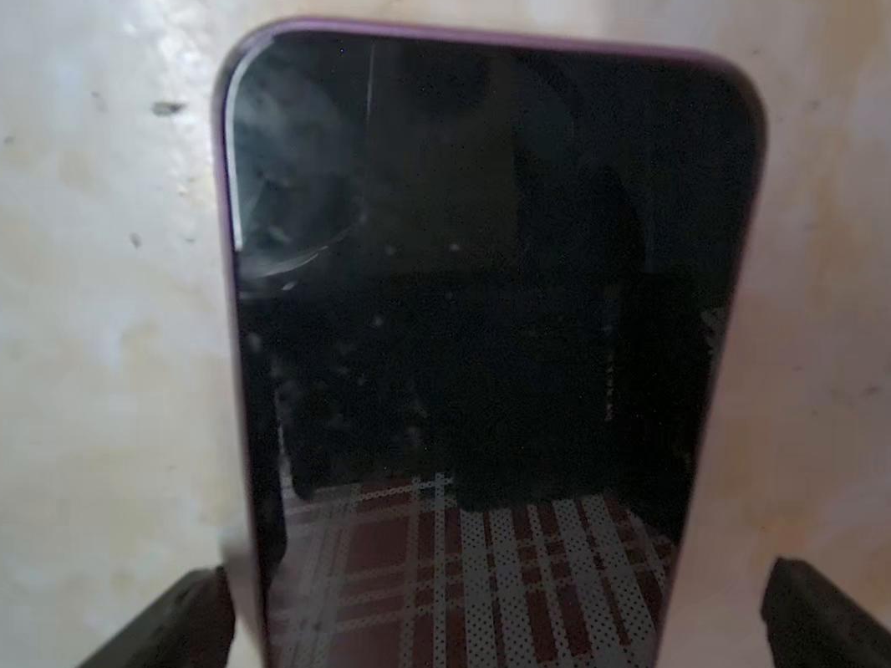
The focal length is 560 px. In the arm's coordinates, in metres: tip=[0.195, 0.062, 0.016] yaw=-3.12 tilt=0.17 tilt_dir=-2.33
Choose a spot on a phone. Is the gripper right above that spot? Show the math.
Phone: pixel (492, 195)
Spot straight below the gripper: (484, 546)
Error right in the image ≈ 0.000 m
Error up in the image ≈ 0.065 m
Image right, in the arm's axes = (cos(yaw), sin(yaw)) = (cos(-3.12), sin(-3.12)) = (-1.000, -0.022)
Image up, in the arm's axes = (-sin(yaw), cos(yaw)) = (0.022, -1.000)
Move = error right × image right + error up × image up = 0.000 × (-1.000, -0.022) + 0.065 × (0.022, -1.000) = (0.001, -0.065) m
Goal = tip + move = (0.195, 0.062) + (0.001, -0.065) = (0.196, -0.003) m
Distance to move = √(0.001² + (-0.065)²) = 0.065 m
Lined up (within 0.02 m)? 0.065 ≥ 0.02, so no
